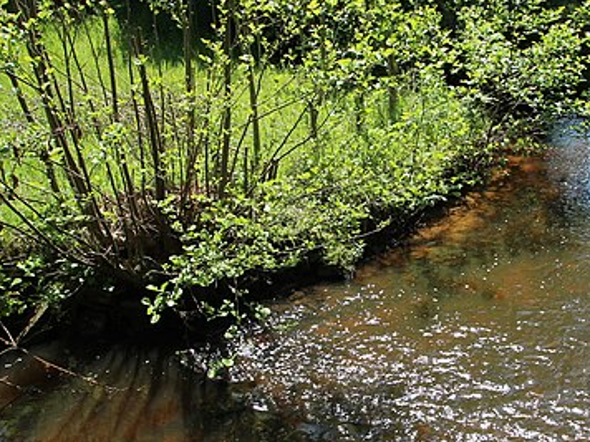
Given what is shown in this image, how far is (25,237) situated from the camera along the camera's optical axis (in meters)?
6.94

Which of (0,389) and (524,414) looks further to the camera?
(0,389)

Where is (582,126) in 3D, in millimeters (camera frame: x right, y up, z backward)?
(4412, 1446, -11714)

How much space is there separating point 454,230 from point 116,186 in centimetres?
421

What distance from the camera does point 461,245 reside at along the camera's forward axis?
876cm

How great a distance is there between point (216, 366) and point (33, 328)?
1.84 metres

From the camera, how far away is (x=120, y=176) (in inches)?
284

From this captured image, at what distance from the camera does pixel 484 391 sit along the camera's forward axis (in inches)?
234

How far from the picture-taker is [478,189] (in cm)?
1048

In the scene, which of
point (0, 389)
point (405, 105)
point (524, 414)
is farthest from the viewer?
point (405, 105)

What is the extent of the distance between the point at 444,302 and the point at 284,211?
1790 millimetres

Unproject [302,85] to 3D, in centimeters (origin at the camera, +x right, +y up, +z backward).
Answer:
(8, 123, -721)

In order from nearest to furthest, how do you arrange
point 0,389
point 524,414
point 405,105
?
point 524,414 → point 0,389 → point 405,105

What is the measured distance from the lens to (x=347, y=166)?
7.31 m

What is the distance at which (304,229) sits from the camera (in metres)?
7.62

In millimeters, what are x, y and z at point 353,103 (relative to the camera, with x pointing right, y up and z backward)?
(649, 1259, -8469)

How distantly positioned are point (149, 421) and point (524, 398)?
2.91m

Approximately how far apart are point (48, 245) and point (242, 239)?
164 cm

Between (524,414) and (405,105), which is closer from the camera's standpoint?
(524,414)

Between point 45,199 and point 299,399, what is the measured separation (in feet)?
9.81

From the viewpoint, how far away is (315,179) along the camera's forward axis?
719cm

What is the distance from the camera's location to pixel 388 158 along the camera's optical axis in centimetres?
789
